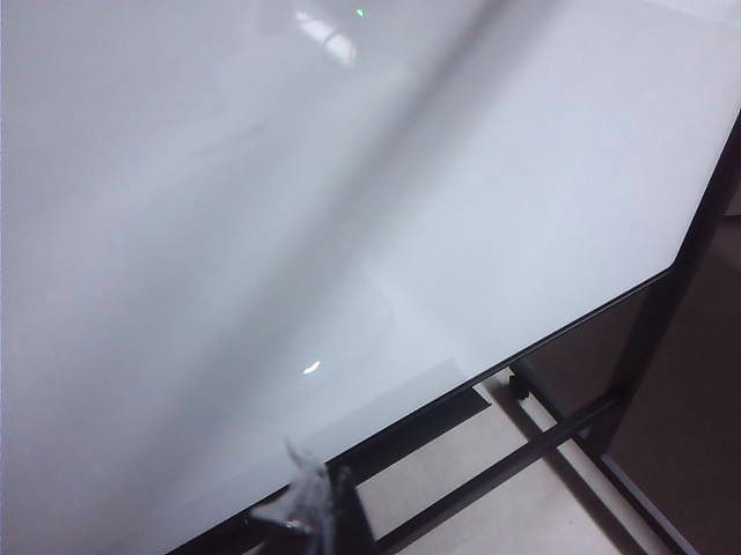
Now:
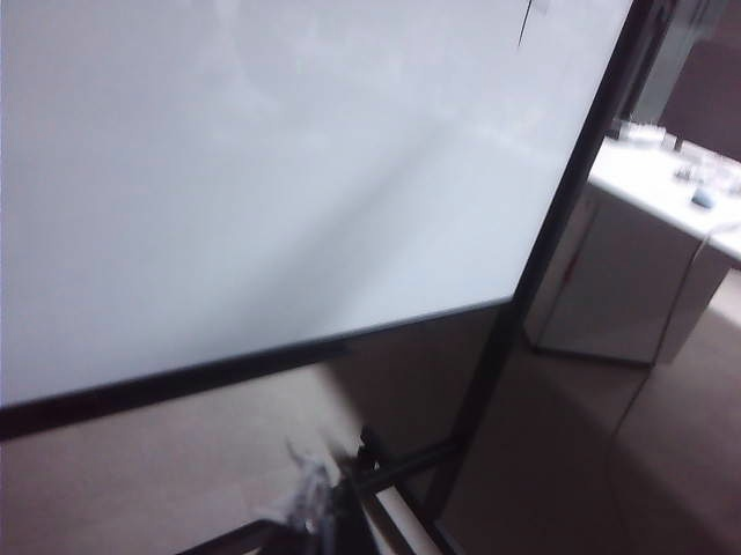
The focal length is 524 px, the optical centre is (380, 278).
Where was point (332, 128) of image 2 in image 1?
[411, 234]
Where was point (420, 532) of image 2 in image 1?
[588, 458]
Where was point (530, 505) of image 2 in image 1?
[709, 412]
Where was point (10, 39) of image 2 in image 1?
[25, 343]
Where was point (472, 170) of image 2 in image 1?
[604, 182]
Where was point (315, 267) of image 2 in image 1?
[427, 349]
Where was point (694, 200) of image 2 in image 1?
out of view
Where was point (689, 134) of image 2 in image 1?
out of view
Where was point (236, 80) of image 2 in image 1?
[283, 250]
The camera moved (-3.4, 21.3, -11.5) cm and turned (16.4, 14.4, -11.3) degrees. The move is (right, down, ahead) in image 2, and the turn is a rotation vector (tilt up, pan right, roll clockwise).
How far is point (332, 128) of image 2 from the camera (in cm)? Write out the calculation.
Match in image 1: (411, 234)
Lens distortion: small
Corrected for the turn = (411, 234) rotated by (-16.4, -14.4, 11.3) degrees = (270, 380)
Disparity in y = 380 - 128 = 252 px
Pixels from centre = 380 - 278 = 102 px
Depth = (focal length × move down - pixels from centre × move ahead) / disparity = (524 × 21.3 - 102 × (-11.5)) / 252 = (11161.2 - (-1173)) / 252 = 12334.2 / 252 = 48.9 cm
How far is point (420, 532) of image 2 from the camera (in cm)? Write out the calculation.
Match in image 1: (588, 458)
Lens distortion: small
Corrected for the turn = (588, 458) rotated by (-16.4, -14.4, 11.3) degrees = (410, 661)
Disparity in y = 661 - 532 = 129 px
Pixels from centre = 661 - 278 = 383 px
Depth = (focal length × move down - pixels from centre × move ahead) / disparity = (524 × 21.3 - 383 × (-11.5)) / 129 = (11161.2 - (-4404.5)) / 129 = 15565.7 / 129 = 120.7 cm
